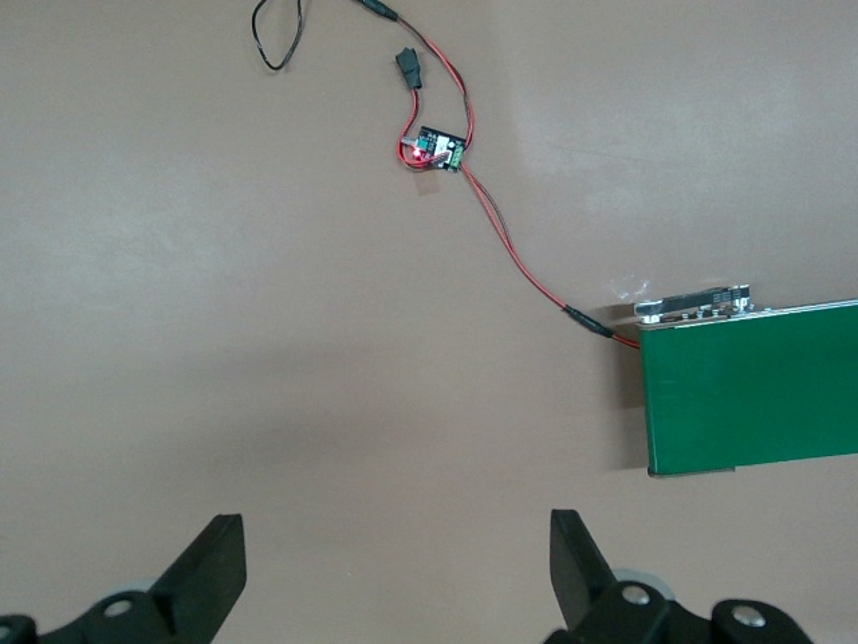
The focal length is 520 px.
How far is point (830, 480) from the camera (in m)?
0.58
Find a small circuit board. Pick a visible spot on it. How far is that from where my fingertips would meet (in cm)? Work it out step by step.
Where the fingertips would meet: pixel (400, 524), depth: about 16.4 cm
Small circuit board: pixel (433, 141), depth: about 53.5 cm
Forward = object depth - fingertip depth = 53.5 - 16.4 = 37.1 cm
Right of the fingertips: about 1.1 cm
Down from the fingertips: about -25.4 cm
Straight-line distance = sqrt(forward^2 + right^2 + down^2) = sqrt(37.1^2 + 1.1^2 + (-25.4)^2) = 45.0 cm
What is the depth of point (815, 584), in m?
0.60
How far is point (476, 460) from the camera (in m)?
0.60
